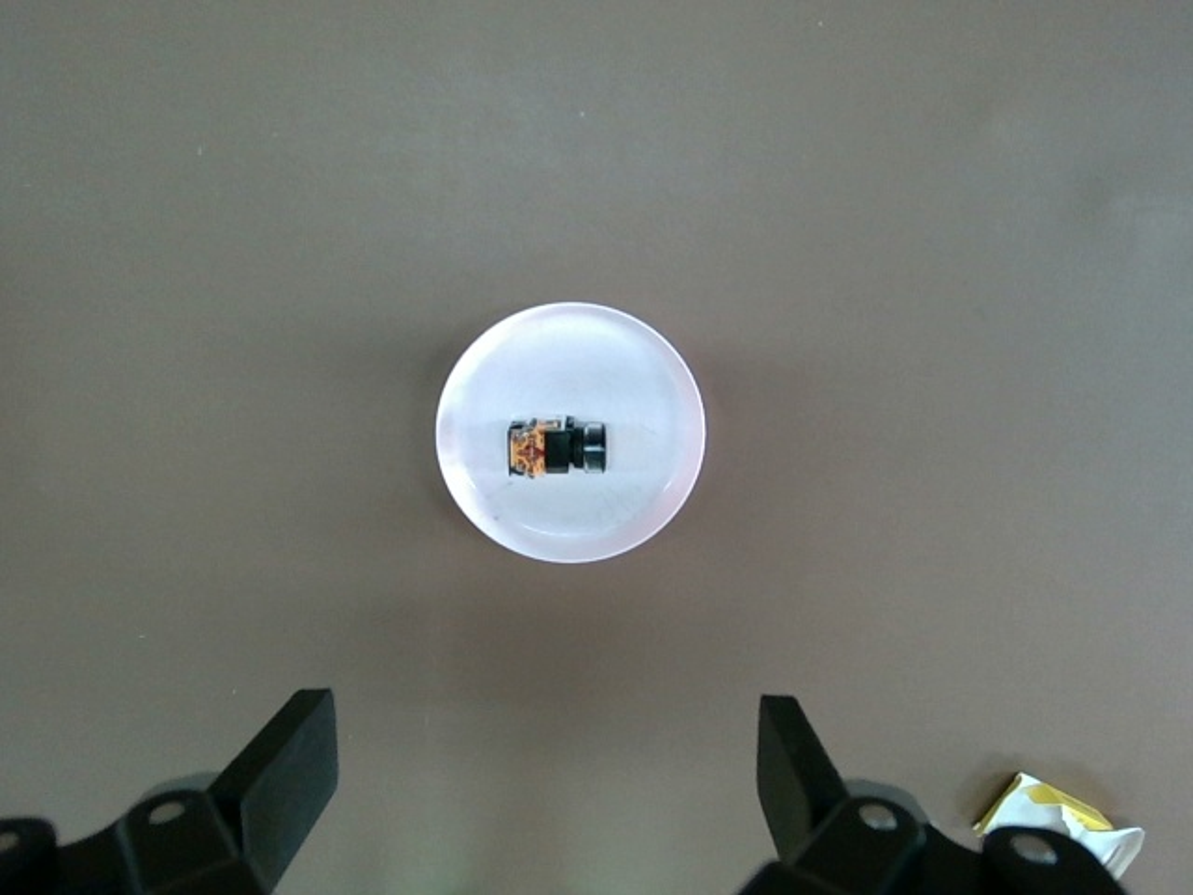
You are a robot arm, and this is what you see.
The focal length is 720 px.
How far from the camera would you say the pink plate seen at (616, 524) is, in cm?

52.3 cm

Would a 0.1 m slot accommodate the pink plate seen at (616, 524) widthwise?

No

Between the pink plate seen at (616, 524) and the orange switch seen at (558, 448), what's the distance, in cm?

8.1 cm

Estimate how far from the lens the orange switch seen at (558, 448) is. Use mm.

479 mm

